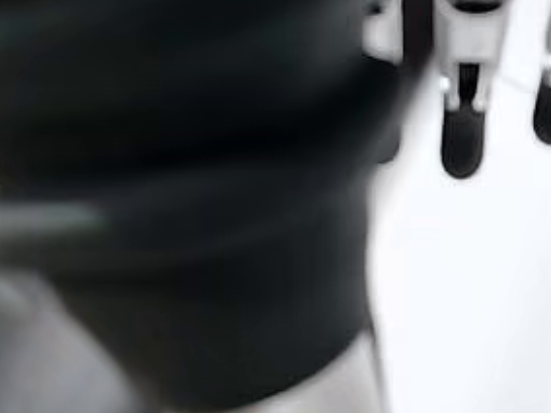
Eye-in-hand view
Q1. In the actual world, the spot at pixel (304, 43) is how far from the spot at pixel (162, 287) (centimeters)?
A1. That's roughly 2.8 centimeters.

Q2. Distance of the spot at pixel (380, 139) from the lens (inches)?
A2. 2.6 inches or so.

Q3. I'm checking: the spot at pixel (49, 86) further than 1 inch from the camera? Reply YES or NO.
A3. YES

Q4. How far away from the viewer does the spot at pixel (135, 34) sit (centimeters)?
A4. 5.3 centimeters.

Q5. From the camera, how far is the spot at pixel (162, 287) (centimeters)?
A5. The spot at pixel (162, 287) sits about 6.5 centimeters away.

